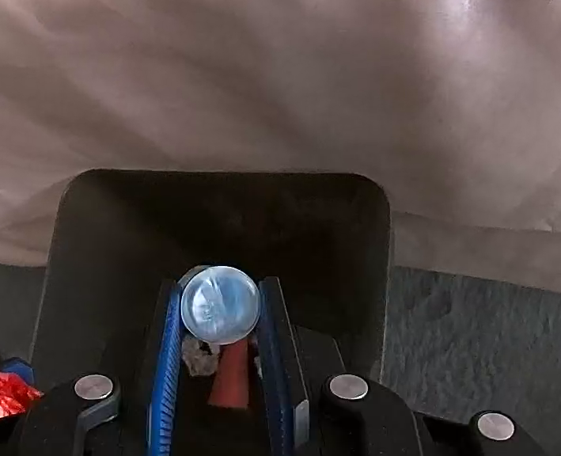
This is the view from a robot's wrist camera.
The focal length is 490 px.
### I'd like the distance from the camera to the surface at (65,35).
13.5 centimeters.

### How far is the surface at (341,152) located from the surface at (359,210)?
4.2 centimeters.

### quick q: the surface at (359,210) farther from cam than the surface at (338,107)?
Yep.

